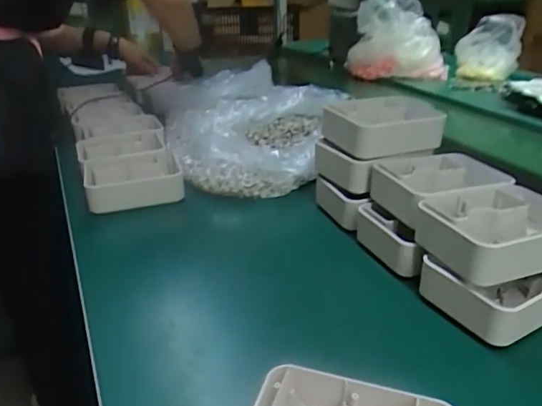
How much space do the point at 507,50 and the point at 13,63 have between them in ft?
3.710

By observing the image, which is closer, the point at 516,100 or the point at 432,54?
the point at 516,100

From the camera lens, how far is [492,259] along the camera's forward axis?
0.378 meters

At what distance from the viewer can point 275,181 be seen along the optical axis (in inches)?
25.40

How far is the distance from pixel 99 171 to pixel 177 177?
11.3 cm

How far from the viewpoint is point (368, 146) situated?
0.541 m

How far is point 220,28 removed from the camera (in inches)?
87.61

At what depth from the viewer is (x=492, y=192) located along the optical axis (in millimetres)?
475

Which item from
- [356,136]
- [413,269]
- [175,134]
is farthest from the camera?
[175,134]

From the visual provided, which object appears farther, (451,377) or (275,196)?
(275,196)

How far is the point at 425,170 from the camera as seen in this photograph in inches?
20.27

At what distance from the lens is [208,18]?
2.166m

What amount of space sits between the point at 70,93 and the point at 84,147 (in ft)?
1.310

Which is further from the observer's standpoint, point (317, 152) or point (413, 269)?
point (317, 152)

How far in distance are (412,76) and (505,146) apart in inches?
13.65

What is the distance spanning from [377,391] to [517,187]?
0.908 feet

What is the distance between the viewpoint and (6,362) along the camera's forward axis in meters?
1.360

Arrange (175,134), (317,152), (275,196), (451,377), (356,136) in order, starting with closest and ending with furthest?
(451,377) → (356,136) → (317,152) → (275,196) → (175,134)

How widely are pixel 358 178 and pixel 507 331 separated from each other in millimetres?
226

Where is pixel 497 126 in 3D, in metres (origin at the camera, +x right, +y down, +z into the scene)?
(0.496, -0.168, 1.036)

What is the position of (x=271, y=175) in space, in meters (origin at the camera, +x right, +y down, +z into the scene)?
(0.001, -0.037, 0.643)

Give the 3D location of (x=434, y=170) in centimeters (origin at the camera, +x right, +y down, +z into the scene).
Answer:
(17.7, -3.5, 51.6)

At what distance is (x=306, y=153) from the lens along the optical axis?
631 mm
